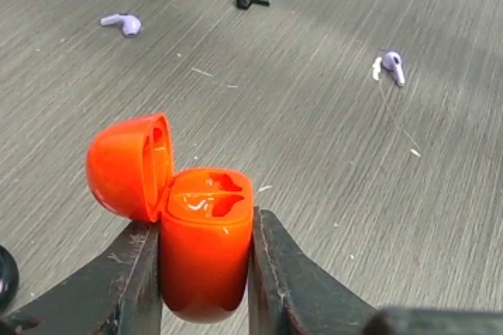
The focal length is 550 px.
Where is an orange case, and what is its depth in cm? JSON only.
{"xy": [200, 204], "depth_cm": 12.4}
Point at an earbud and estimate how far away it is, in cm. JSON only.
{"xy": [128, 21], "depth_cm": 43.5}
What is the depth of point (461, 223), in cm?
37.1
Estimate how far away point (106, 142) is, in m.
0.121
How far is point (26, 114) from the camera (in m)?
0.376
